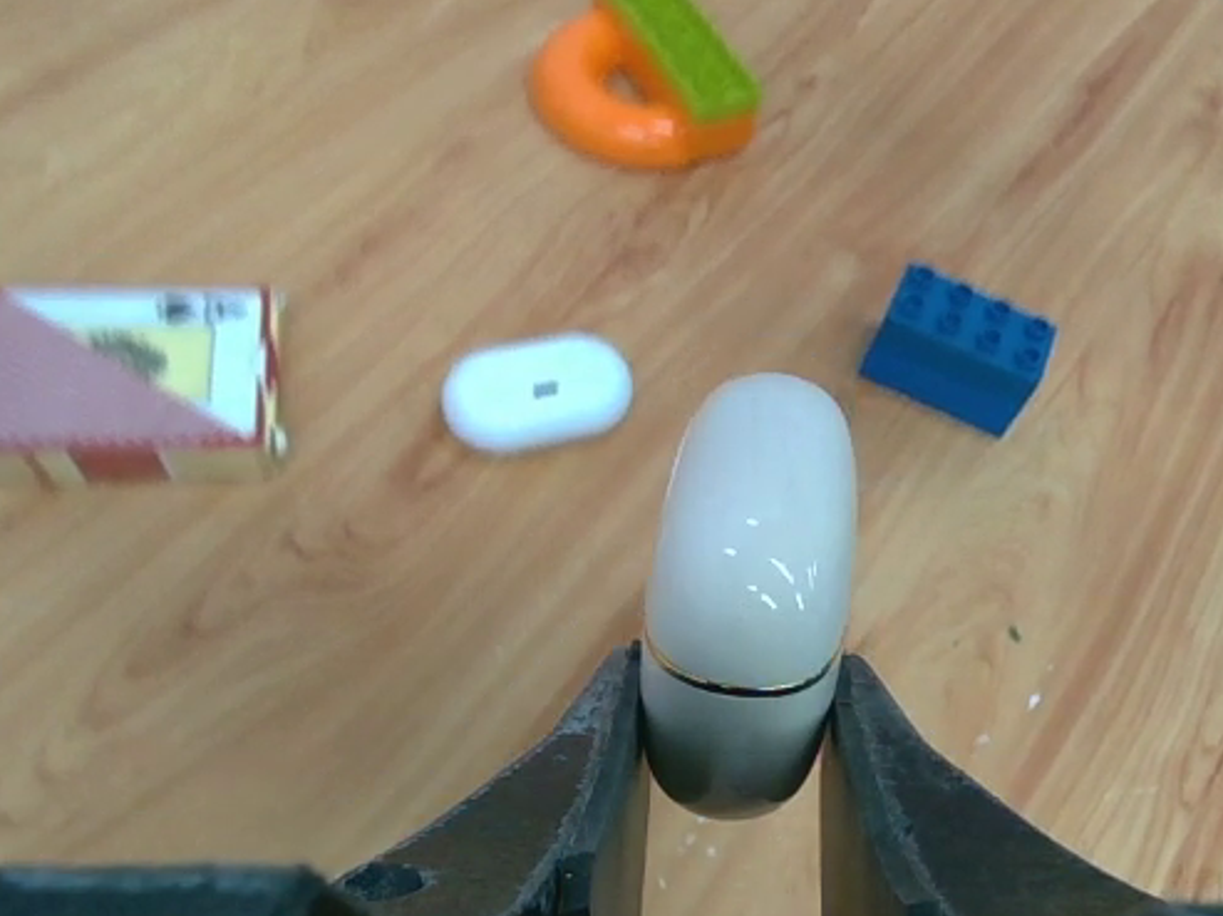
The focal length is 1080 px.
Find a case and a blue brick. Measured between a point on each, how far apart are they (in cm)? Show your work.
Case: at (750, 537), depth ≈ 11.5 cm
Blue brick: at (961, 348), depth ≈ 40.4 cm
Difference across the image ≈ 10.8 cm
Depth difference = 40.4 - 11.5 = 28.9 cm
Total distance = sqrt(difference across the image^2 + depth difference^2) = sqrt(10.8^2 + 28.9^2) = 30.9 cm
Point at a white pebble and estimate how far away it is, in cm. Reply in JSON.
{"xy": [539, 393], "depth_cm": 37.4}
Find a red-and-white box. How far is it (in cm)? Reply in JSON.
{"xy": [122, 383], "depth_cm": 34.5}
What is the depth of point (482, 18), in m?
0.490
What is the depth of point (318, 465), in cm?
36.8
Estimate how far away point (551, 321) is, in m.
0.418
